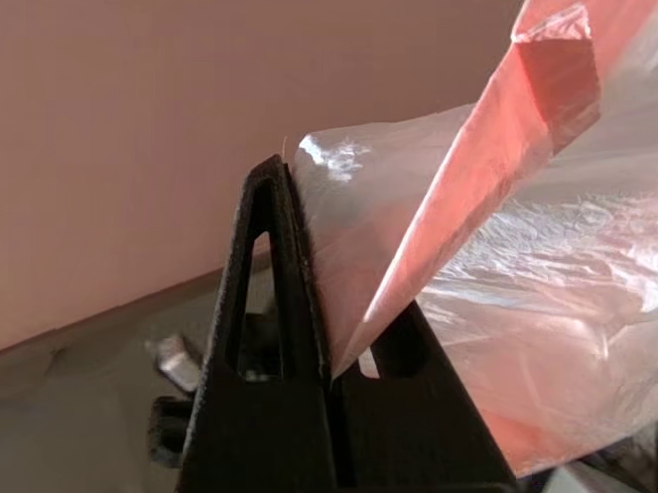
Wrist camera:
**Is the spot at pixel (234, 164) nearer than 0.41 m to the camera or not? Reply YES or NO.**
NO

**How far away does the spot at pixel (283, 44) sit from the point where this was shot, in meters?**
0.658 m

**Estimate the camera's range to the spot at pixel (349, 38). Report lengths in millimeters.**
686 mm

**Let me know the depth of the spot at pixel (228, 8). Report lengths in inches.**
24.6 in

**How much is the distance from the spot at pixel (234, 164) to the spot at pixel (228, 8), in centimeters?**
15.7 cm

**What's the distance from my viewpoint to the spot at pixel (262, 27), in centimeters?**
64.4 cm

